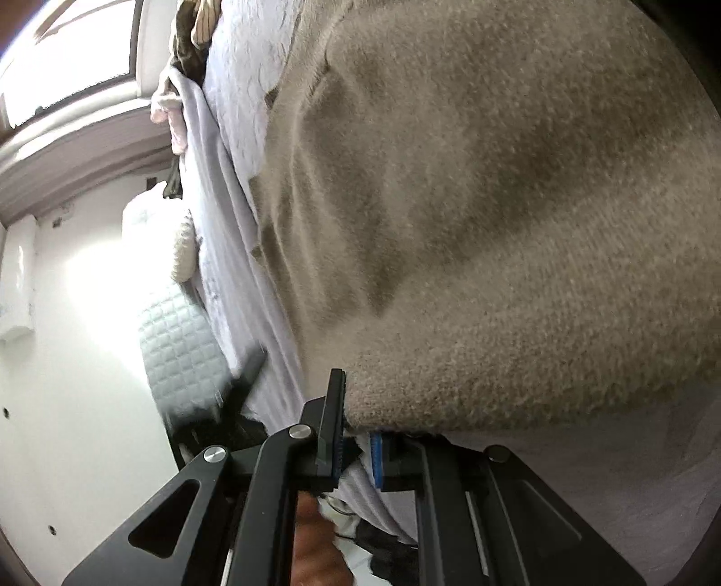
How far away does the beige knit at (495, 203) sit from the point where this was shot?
8.4 centimeters

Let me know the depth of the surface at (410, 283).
12.7 centimeters

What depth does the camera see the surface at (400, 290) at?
13.3 centimeters

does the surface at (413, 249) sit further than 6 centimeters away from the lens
yep

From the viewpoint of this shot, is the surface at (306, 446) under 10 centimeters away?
yep

